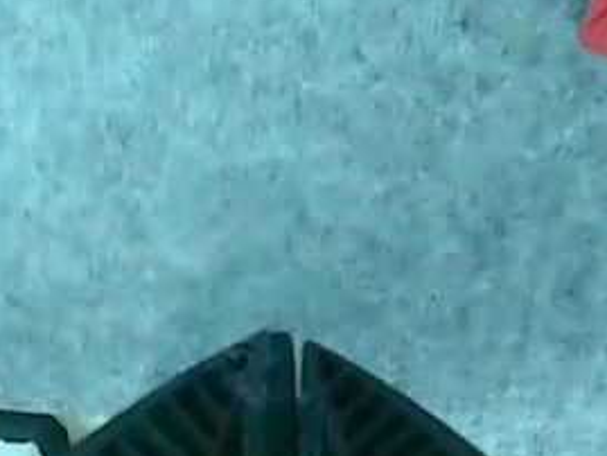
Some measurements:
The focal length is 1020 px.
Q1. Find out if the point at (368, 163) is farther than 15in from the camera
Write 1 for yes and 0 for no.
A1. 0

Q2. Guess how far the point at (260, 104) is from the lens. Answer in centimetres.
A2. 19.4cm.

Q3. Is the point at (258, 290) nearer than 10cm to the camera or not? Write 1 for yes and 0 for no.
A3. 0

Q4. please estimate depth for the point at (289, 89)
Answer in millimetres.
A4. 191mm.

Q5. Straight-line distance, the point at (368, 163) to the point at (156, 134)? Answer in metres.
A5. 0.042m.

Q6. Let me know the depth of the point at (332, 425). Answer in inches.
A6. 4.6in.

